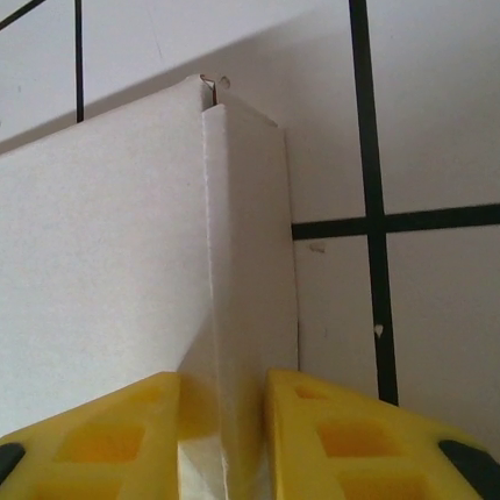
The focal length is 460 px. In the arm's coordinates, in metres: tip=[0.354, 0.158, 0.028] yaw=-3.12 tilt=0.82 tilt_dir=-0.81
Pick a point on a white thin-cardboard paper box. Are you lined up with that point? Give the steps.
White thin-cardboard paper box: at (116, 250)
Going straight down, the gripper lands at: (243, 389)
Gap right in the picture: about -0.041 m
Gap up in the picture: about 0.032 m
Picture right, in the arm's axes = (cos(yaw), sin(yaw)) = (cos(-3.12), sin(-3.12)) = (-1.000, -0.022)
Picture up, in the arm's axes = (-sin(yaw), cos(yaw)) = (0.022, -1.000)
Move = gap right * picture right + gap up * picture up = -0.041 * (-1.000, -0.022) + 0.032 * (0.022, -1.000) = (0.042, -0.031) m
Target = tip + move = (0.354, 0.158) + (0.042, -0.031) = (0.396, 0.127) m
Length of the move = sqrt(0.042^2 + (-0.031)^2) = 0.052 m
Lined up (within 0.02 m)? 0.052 >= 0.02, so no
